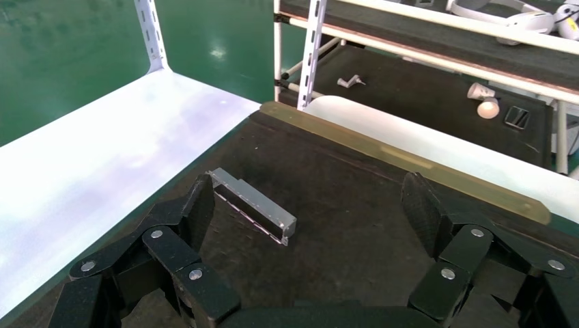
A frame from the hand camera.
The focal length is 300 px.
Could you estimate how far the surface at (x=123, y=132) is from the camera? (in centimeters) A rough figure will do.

65cm.

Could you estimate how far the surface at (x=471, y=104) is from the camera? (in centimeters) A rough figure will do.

131cm.

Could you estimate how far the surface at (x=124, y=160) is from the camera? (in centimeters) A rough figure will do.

60cm.

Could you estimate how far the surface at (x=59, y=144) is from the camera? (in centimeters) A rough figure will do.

59cm.

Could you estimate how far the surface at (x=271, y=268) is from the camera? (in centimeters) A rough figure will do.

33cm.

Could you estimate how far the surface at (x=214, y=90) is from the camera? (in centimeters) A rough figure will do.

80cm.

